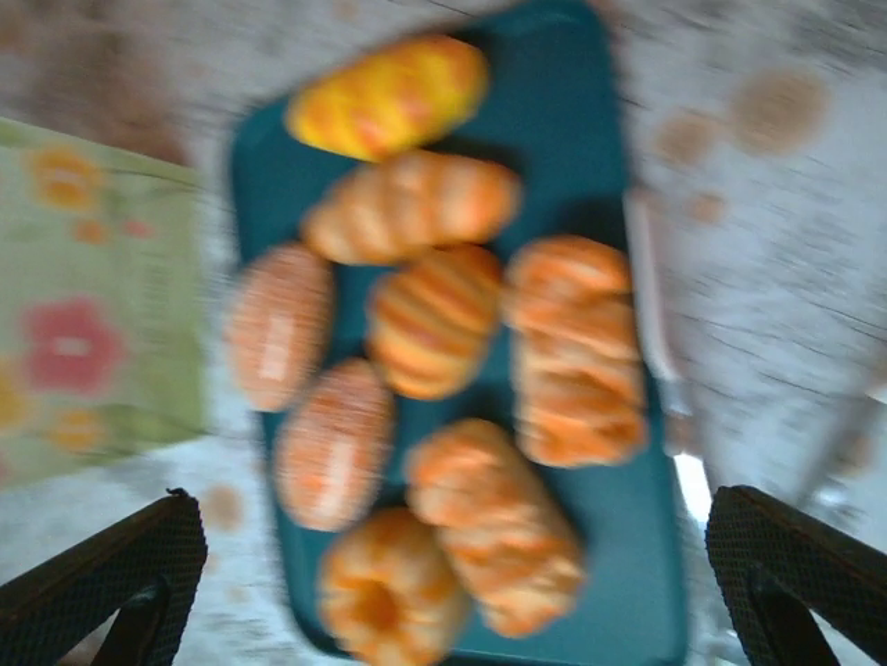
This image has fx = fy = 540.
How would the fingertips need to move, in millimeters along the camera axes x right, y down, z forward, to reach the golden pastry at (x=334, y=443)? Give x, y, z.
(-65, 27, 209)
